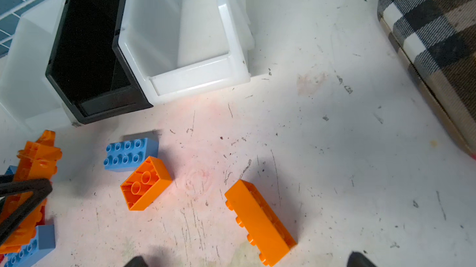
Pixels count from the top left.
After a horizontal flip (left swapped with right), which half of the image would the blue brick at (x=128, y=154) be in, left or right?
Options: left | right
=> right
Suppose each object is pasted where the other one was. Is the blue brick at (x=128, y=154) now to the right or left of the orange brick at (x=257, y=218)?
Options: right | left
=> right
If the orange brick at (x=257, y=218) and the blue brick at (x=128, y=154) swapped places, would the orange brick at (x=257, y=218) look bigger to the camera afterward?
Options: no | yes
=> no
